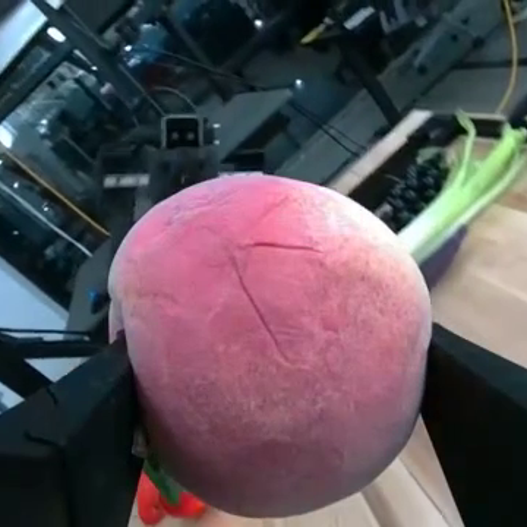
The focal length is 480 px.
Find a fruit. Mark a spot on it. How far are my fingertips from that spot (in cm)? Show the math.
Where the fingertips would meet: pixel (286, 344), depth ≈ 10.9 cm
Fruit: pixel (268, 287), depth ≈ 8.1 cm
Ahead = object depth - fingertip depth = 8.1 - 10.9 = -2.8 cm
Right of the fingertips ≈ -0.6 cm
Down from the fingertips ≈ -1.4 cm
Total distance = sqrt(ahead^2 + right^2 + down^2) = sqrt((-2.8)^2 + (-0.6)^2 + (-1.4)^2) = 3.2 cm
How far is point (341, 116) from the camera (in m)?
3.689
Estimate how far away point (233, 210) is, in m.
0.088
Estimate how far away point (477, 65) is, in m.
2.939
